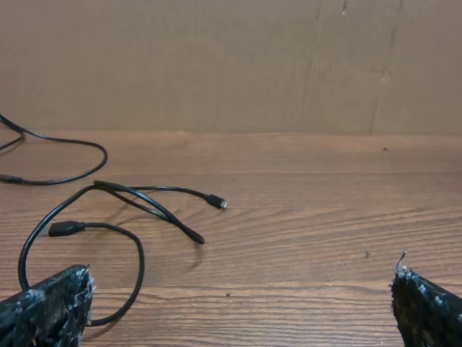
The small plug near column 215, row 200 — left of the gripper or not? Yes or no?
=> Yes
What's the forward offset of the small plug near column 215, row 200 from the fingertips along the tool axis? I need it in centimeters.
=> 27.9 centimetres
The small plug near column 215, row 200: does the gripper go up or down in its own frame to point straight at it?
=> Down
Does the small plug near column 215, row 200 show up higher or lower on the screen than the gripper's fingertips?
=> Higher
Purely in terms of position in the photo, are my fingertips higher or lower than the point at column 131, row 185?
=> Lower
